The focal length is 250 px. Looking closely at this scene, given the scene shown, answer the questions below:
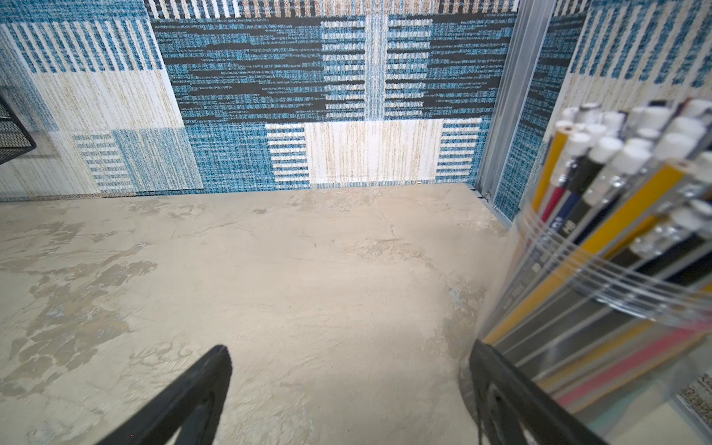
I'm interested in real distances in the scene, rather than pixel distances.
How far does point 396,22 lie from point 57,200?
2.132 ft

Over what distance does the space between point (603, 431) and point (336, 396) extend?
0.158 m

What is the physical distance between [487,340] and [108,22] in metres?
0.602

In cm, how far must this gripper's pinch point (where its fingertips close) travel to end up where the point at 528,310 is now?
9.9

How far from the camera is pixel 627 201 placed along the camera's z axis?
0.268 ft

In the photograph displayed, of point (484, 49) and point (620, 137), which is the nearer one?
point (620, 137)

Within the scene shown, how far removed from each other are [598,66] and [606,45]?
19 millimetres

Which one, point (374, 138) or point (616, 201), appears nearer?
point (616, 201)

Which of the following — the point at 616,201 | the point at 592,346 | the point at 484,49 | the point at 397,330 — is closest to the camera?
the point at 616,201

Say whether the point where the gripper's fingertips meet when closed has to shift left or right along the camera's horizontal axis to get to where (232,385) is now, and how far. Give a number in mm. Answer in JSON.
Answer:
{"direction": "left", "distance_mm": 94}

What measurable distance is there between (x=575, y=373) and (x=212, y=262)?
1.120ft

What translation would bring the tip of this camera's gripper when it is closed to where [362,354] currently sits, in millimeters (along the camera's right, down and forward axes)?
(10, 60, 124)

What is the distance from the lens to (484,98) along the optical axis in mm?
443

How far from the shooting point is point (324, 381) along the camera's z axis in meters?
0.201

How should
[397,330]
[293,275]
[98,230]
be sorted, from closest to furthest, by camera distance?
[397,330] → [293,275] → [98,230]

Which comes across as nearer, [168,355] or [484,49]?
[168,355]

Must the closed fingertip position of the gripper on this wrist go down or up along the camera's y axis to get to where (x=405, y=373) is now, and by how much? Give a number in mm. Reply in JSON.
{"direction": "down", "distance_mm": 68}

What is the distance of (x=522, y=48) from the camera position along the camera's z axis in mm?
391

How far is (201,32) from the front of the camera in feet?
1.247

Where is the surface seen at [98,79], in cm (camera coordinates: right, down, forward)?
(-40.8, -21.1, 40.3)

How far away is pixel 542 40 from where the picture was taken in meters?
0.369

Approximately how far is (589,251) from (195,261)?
36.3 cm

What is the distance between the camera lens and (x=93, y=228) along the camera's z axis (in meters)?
0.376

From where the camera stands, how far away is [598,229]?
0.299ft

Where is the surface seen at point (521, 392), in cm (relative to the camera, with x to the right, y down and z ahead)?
(4.7, 4.5, 6.9)

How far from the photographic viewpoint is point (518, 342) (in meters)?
0.139

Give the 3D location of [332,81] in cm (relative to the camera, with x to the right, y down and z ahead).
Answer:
(-3.4, -21.7, 42.3)
